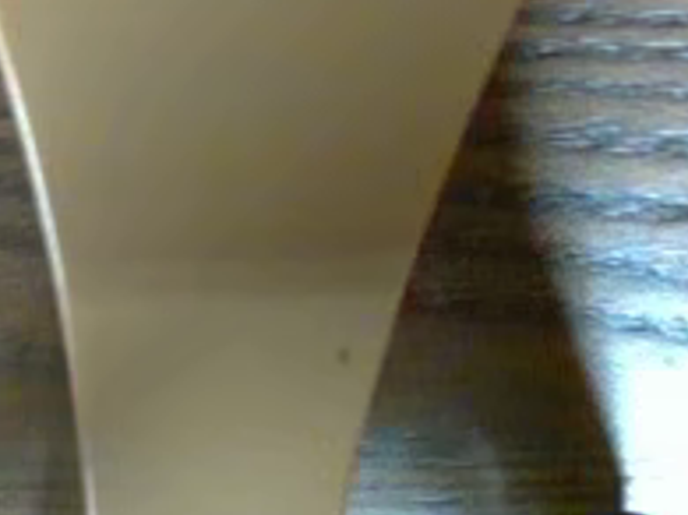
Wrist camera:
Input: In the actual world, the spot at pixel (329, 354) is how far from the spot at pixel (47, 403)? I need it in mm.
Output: 31
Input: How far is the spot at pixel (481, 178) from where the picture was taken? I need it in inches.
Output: 3.6
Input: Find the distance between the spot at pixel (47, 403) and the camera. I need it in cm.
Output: 9.4
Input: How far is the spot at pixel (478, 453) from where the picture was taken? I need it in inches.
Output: 3.9
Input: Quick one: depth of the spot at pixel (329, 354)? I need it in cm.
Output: 7.5
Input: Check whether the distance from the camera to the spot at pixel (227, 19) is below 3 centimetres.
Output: Nope
